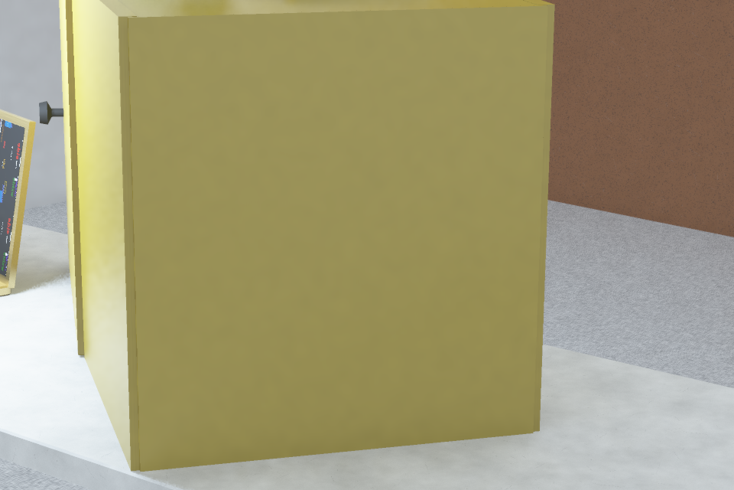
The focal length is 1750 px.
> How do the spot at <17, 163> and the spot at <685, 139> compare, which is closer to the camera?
The spot at <17, 163>.
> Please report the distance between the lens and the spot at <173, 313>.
1.47 m.
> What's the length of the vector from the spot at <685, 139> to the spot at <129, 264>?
4.29 m.
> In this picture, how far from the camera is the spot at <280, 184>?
1.47 m.
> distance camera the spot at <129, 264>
1.45 m.
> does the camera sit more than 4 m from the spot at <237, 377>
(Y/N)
N.
